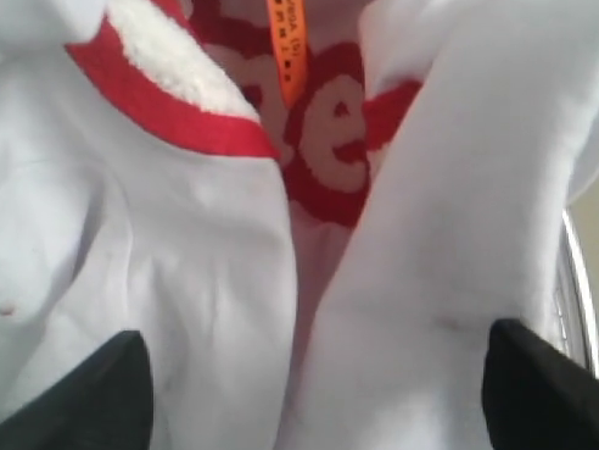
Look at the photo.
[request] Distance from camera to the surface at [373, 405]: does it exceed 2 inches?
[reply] yes
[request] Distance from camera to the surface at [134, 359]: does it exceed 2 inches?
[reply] yes
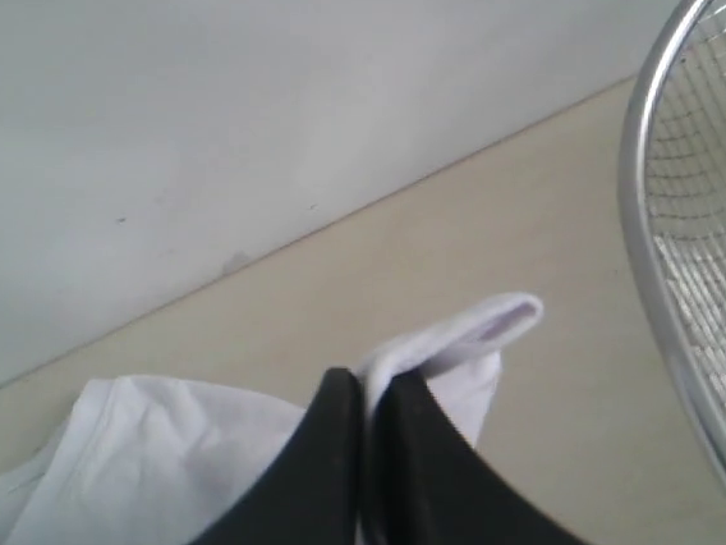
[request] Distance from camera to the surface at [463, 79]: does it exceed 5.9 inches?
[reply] yes
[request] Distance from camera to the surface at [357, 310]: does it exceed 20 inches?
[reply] no
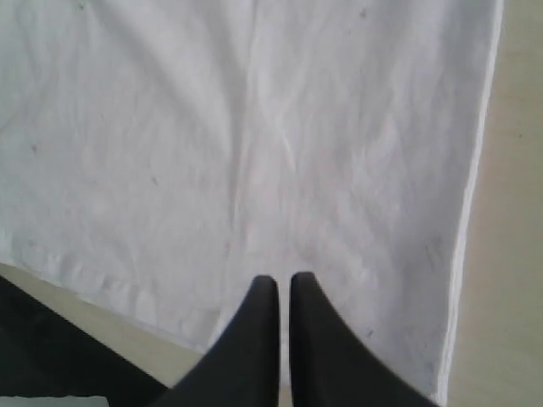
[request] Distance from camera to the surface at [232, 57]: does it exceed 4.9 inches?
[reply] yes
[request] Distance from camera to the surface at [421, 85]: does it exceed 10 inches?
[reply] no
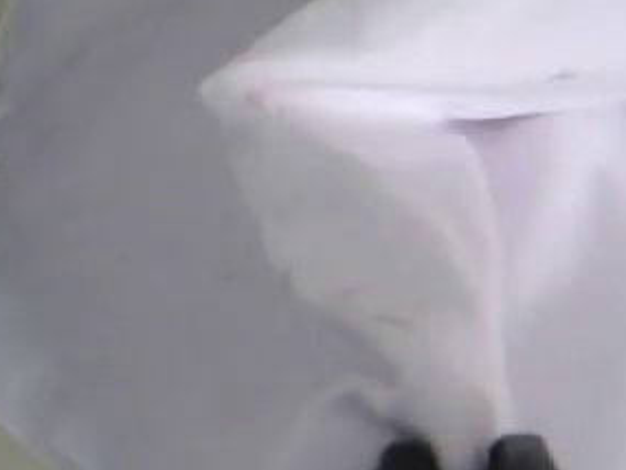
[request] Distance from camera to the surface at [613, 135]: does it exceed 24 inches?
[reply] no
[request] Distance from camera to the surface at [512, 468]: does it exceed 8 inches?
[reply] no
